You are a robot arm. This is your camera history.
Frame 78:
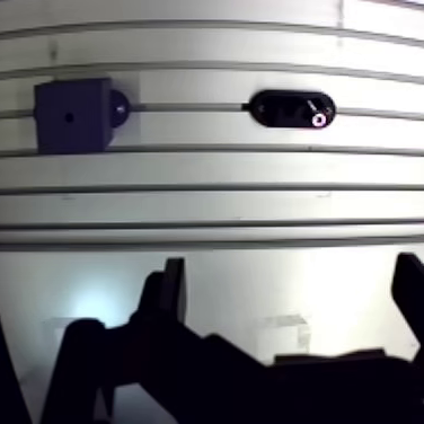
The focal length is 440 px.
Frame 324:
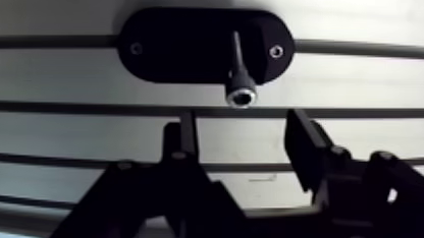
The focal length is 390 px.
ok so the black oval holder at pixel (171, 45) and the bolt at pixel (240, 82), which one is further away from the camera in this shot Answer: black oval holder
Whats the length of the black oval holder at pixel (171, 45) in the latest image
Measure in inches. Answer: 4.2
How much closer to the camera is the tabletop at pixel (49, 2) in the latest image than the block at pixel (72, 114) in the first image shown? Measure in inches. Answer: 8.0
